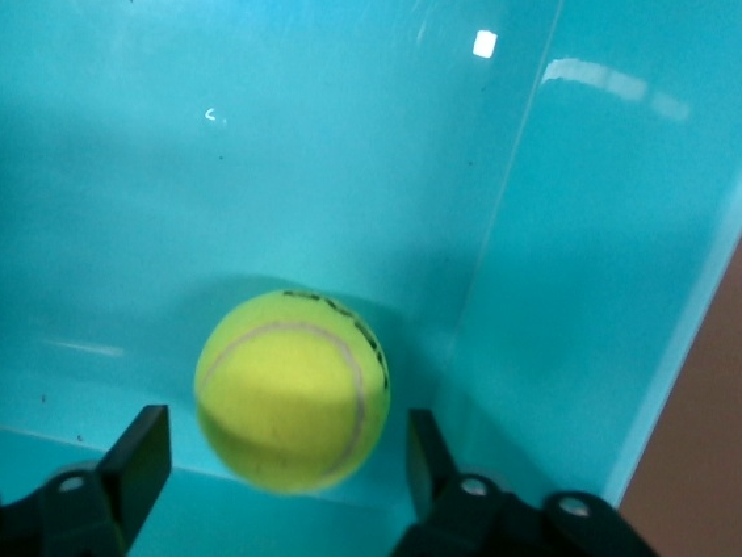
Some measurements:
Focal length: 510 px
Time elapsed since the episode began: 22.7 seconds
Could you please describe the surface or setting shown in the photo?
Inside a shiny blue plastic container

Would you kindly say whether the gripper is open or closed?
The gripper is open.

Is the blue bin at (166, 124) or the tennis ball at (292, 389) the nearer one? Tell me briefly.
The tennis ball, I think.

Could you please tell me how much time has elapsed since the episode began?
22.7 seconds have elapsed since the episode began.

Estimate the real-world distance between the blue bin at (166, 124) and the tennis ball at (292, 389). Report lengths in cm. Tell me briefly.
Looks like 10.5 centimeters.

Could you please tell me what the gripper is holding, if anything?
Nothing that can be seen

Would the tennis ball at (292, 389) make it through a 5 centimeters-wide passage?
no

